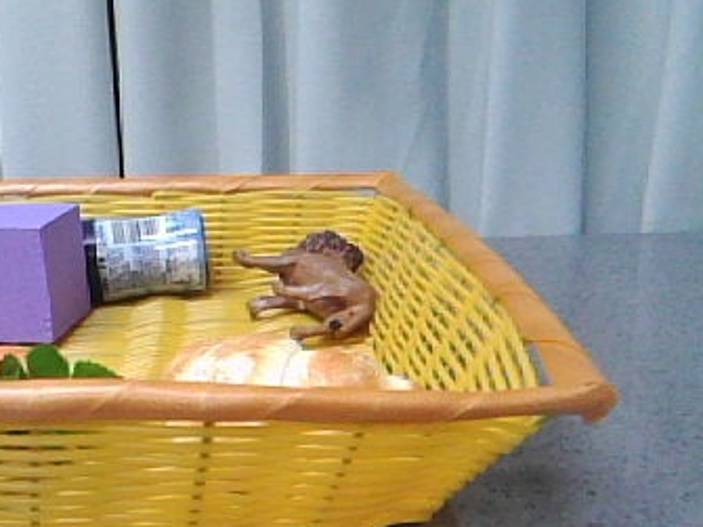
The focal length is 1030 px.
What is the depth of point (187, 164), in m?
0.757
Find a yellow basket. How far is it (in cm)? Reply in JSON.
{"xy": [76, 465], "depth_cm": 27.9}
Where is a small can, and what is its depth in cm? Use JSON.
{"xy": [150, 250], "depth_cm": 57.6}
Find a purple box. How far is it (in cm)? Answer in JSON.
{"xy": [7, 267], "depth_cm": 51.1}
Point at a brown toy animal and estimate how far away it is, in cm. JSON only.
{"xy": [315, 284], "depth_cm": 52.9}
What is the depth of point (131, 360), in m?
0.503
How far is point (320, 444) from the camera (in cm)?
28.0
